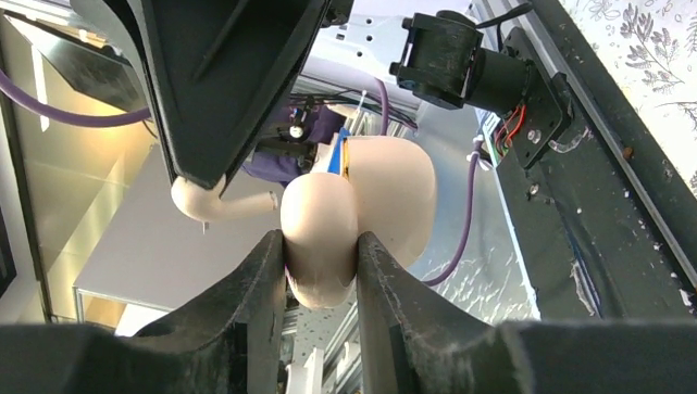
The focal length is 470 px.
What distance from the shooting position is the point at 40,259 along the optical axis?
3.957 metres

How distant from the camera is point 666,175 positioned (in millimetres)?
329

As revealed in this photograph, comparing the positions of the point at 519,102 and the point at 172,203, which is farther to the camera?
the point at 172,203

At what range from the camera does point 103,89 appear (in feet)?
2.812

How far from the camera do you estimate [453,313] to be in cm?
8.1

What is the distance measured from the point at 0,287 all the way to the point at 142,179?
236.7cm

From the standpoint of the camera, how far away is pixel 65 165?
10.723ft

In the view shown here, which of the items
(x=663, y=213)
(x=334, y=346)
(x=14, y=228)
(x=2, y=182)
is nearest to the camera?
(x=663, y=213)

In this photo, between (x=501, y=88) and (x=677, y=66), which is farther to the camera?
(x=501, y=88)

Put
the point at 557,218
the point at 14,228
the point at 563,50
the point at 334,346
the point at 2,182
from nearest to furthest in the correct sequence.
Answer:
the point at 557,218 < the point at 563,50 < the point at 334,346 < the point at 2,182 < the point at 14,228

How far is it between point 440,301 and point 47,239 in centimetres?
456.4

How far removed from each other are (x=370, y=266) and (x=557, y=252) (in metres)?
0.346

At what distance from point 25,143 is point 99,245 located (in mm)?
1519

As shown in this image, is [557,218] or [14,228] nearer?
[557,218]

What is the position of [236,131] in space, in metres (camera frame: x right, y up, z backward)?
(-0.035, 0.020, -0.145)

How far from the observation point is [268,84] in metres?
0.154

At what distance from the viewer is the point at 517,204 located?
1.585ft

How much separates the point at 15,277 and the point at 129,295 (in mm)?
2651

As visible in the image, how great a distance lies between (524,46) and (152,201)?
7.281 ft

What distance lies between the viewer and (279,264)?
4.66 inches

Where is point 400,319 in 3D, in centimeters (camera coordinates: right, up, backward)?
(0.8, -2.0, -7.6)

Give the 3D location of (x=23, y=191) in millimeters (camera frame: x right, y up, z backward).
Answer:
(-2396, 39, -3316)

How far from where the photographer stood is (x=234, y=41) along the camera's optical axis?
15.8 cm
